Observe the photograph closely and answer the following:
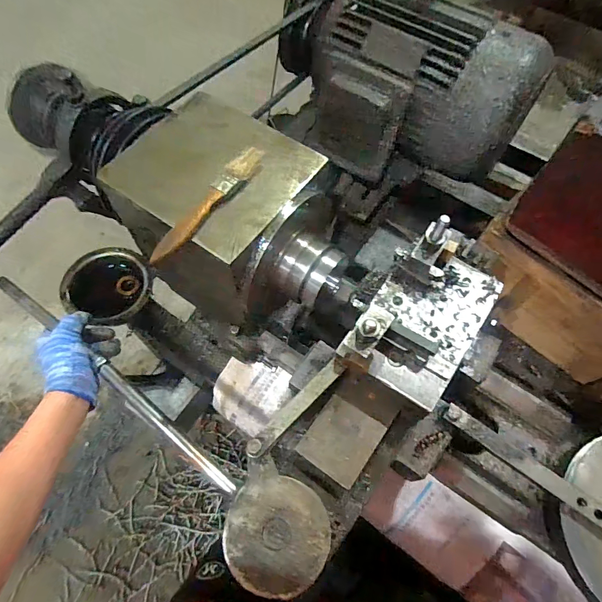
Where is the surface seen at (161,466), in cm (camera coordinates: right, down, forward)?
(-42.9, 50.9, 120.5)

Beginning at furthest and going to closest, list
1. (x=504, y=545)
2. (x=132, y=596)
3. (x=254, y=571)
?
(x=132, y=596), (x=504, y=545), (x=254, y=571)

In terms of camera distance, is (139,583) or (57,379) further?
(139,583)

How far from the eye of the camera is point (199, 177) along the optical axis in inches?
15.96

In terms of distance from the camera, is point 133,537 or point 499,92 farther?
point 133,537

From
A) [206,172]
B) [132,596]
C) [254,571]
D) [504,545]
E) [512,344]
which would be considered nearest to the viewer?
[254,571]

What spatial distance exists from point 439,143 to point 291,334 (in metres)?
0.333

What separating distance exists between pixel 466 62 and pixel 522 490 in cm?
51.7

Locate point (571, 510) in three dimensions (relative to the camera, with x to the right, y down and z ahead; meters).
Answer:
(0.274, 0.213, 0.398)

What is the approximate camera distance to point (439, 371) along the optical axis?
0.410 meters

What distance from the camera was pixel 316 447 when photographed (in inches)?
16.21

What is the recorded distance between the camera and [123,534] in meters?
1.117

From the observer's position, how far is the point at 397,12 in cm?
54.8

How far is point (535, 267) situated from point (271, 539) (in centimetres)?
46.1

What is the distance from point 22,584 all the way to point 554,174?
1.523 m

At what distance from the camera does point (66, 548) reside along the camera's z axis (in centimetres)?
110.1

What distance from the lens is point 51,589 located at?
1069 mm

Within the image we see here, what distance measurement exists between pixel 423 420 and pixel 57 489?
3.954 feet

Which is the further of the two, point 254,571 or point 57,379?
point 57,379

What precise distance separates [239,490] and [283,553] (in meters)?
0.070

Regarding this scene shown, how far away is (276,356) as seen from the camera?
1.652 ft

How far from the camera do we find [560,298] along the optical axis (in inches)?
20.90

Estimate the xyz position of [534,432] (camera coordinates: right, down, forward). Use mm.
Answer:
(277, 157, 470)
